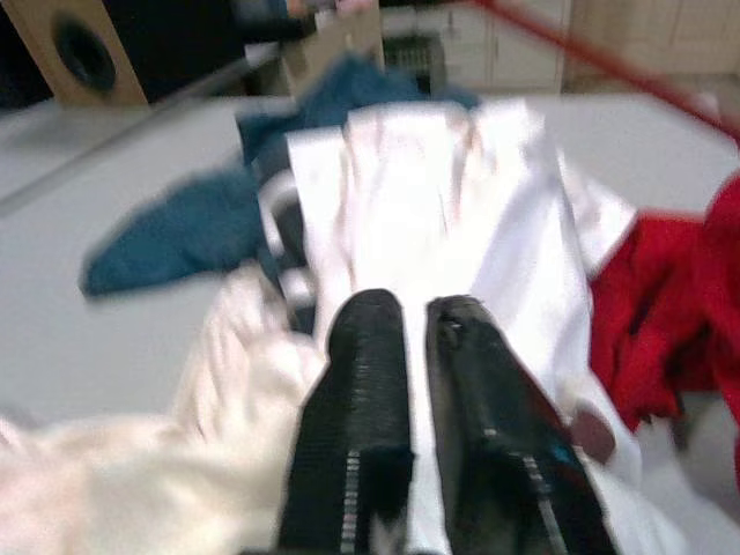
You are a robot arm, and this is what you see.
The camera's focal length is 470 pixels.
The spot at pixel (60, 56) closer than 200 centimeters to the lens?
yes
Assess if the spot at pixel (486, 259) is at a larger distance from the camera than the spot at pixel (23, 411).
no
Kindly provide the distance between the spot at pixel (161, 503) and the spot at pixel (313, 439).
The distance separating the spot at pixel (161, 503) and the spot at pixel (313, 439) is roughly 14.2 centimeters.
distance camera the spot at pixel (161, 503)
Seen from the camera, the spot at pixel (161, 503) lies at a depth of 16.9 centimeters.
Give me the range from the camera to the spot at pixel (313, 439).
The camera's distance to the spot at pixel (313, 439) comes out to 6.1 centimeters.
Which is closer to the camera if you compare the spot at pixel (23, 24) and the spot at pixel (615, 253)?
Weighing the spot at pixel (23, 24) against the spot at pixel (615, 253) for camera distance, the nearer is the spot at pixel (615, 253).
